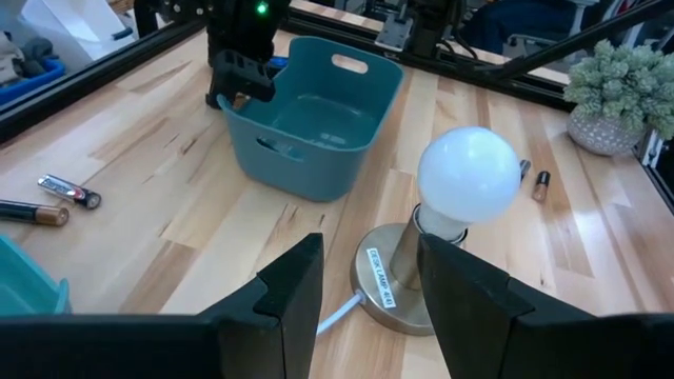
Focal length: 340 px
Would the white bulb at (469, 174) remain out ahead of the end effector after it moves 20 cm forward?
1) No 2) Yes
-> 1
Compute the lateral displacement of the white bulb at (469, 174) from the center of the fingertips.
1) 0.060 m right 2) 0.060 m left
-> 1
